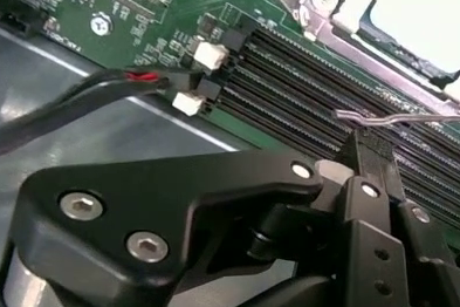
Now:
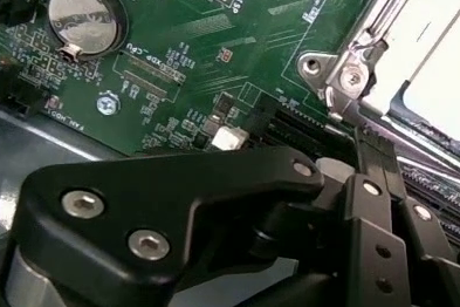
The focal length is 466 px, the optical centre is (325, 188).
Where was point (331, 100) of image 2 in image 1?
[305, 20]
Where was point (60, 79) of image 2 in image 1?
[56, 1]
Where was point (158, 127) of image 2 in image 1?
[148, 47]
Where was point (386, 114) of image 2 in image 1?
[356, 32]
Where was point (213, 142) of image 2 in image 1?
[196, 57]
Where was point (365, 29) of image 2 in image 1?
out of view
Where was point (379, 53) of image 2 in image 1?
out of view
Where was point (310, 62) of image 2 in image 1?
out of view
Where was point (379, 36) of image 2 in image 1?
out of view
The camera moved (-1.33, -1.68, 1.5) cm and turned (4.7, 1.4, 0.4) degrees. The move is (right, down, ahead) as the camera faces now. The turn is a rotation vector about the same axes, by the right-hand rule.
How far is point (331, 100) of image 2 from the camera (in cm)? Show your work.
Same point in image 1: (305, 20)
Lens distortion: small
Without the rotation = (305, 20) rotated by (-4.7, -1.4, -0.4) degrees = (293, 62)
Shift in x = 293 - 331 = -38 px
Pixels from centre = 293 - 325 = -32 px
Depth = (focal length · move right - pixels from centre · move ahead) / shift = (466 · (-1.33) - (-32) · 1.5) / (-38) = (-619.78 - (-48)) / (-38) = -571.78 / (-38) = 15.0 cm
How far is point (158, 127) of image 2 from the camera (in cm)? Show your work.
Same point in image 1: (148, 47)
Lens distortion: small
Without the rotation = (148, 47) rotated by (-4.7, -1.4, -0.4) degrees = (138, 88)
Shift in y = 88 - 127 = -39 px
Pixels from centre = 88 - 188 = -100 px
Depth = (focal length · move down - pixels from centre · move ahead) / shift = (466 · (-1.68) - (-100) · 1.5) / (-39) = (-782.88 - (-150)) / (-39) = -632.88 / (-39) = 16.2 cm
